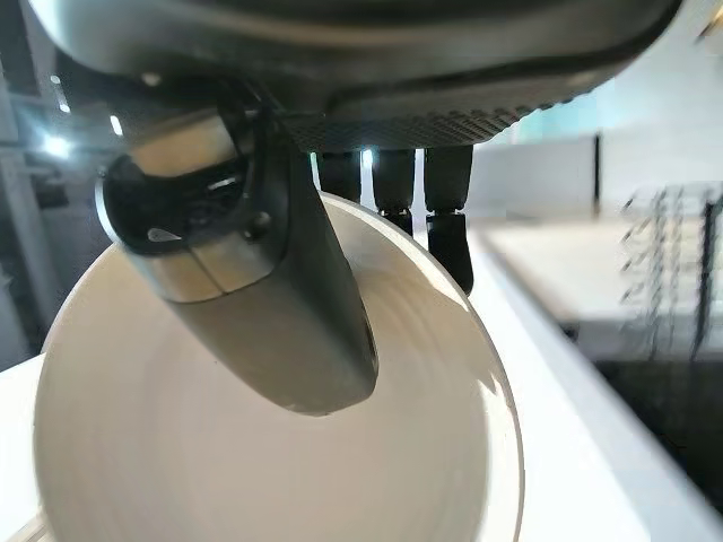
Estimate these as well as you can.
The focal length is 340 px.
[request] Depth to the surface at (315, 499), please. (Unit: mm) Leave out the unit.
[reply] 135
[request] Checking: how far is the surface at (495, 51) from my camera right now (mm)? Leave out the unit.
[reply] 48
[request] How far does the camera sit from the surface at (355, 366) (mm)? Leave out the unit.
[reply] 87
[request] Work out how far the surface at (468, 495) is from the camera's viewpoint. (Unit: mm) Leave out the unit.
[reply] 111
